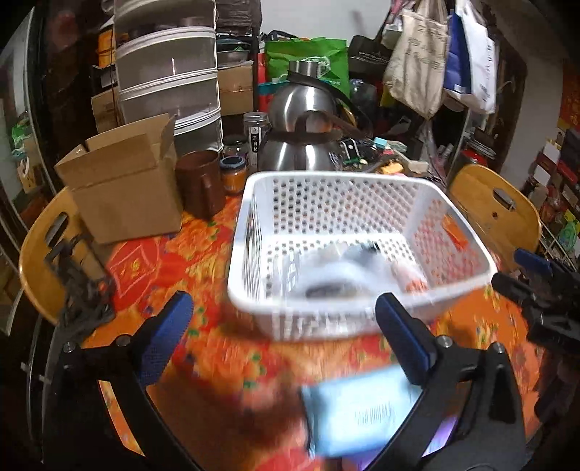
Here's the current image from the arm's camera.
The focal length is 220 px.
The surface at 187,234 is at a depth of 387 mm.
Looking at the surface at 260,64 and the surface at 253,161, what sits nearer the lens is the surface at 253,161.
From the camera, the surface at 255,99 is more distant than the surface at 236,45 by 183 mm.
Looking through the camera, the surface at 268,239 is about 356 mm away.
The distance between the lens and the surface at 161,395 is 181 mm.
